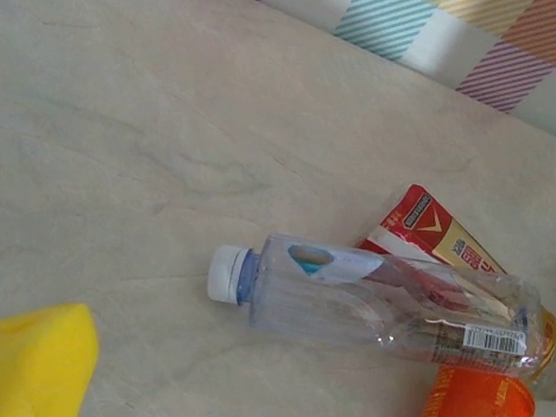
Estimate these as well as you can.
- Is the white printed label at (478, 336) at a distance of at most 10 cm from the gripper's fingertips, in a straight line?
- no
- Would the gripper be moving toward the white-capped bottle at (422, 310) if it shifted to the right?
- yes
